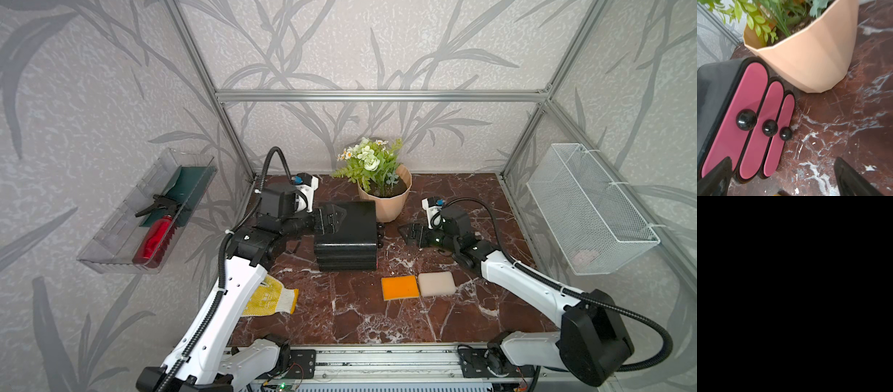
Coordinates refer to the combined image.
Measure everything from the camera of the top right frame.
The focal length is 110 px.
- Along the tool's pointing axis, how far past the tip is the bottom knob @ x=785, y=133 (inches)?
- It's 4.8 in.
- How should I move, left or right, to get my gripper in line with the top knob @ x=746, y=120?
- Left, no doubt.
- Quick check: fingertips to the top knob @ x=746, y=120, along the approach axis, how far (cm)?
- About 6.4 cm.
